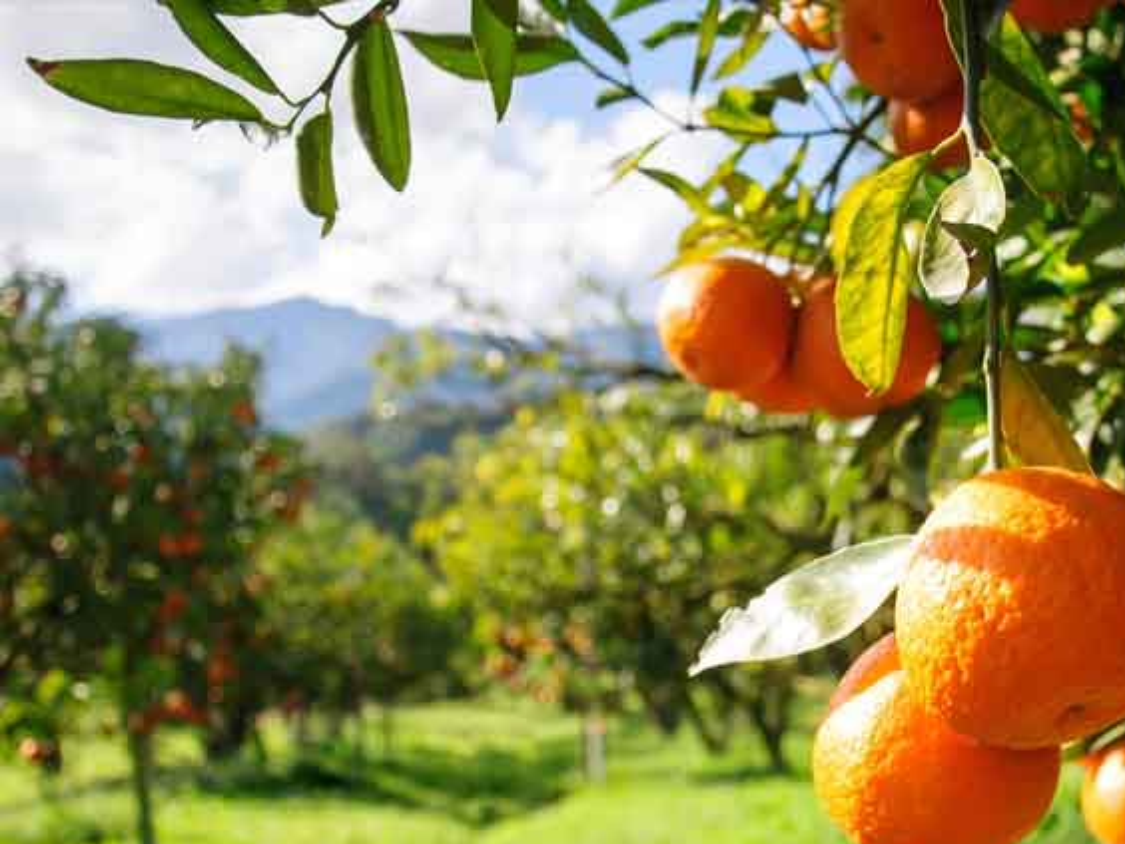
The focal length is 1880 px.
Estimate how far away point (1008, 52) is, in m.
0.514
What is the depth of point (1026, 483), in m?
0.505
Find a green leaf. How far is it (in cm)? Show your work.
Location: (876, 276)
Endpoints: (864, 384), (894, 162)
Apparent size = √((894 - 864)² + (384 - 162)²) = 224 px
Real size ≈ 6.2 cm
Depth = focal length · real size / apparent size = 1880 · 6.2 / 224 = 52.0 cm
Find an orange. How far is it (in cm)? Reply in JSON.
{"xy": [1040, 607], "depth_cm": 50.2}
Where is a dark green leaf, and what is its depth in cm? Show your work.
Location: (146, 90)
Endpoints: (32, 68), (260, 112)
Apparent size = √((260 - 32)² + (112 - 68)²) = 232 px
Real size ≈ 6.5 cm
Depth = focal length · real size / apparent size = 1880 · 6.5 / 232 = 52.7 cm
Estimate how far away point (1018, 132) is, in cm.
51.2
